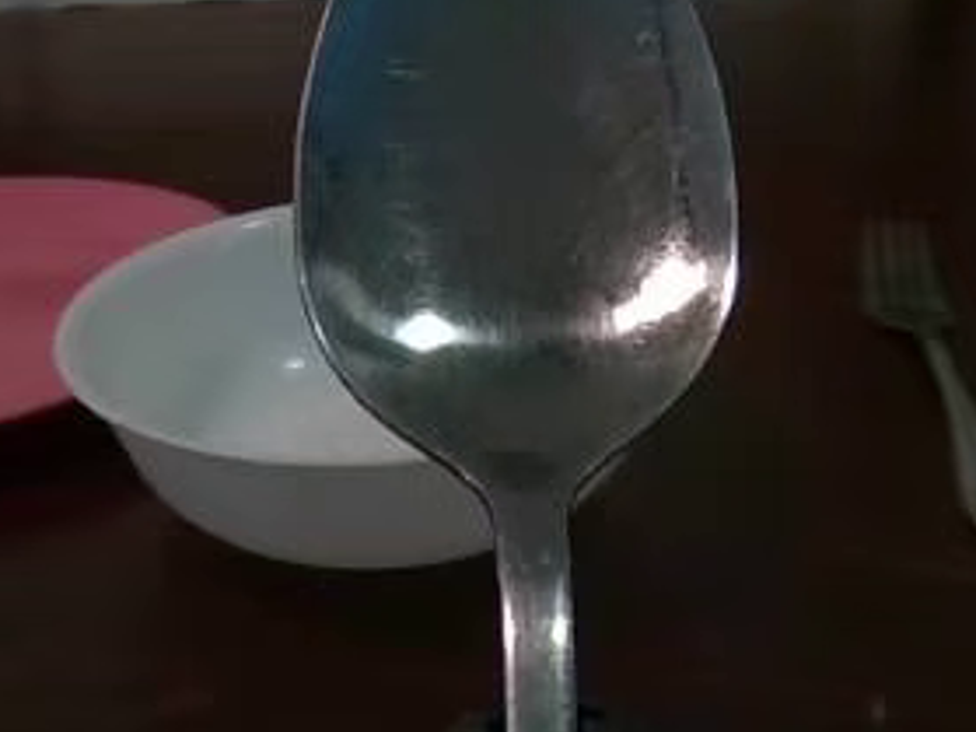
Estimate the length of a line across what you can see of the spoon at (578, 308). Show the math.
Actual size ≈ 3.8 cm
Edge pixels: (309, 308), (729, 308)
Apparent size = 729 − 309 = 420 px
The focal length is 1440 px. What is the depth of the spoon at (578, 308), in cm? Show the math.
Depth = focal length × actual size ÷ apparent size = 1440 × 3.8 ÷ 420 = 13.0 cm
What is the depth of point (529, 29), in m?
0.134
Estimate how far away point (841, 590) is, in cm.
32.3
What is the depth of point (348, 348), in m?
0.131
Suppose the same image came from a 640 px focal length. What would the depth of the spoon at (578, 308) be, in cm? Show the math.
Depth = focal length × actual size ÷ apparent size = 640 × 3.8 ÷ 420 = 5.8 cm
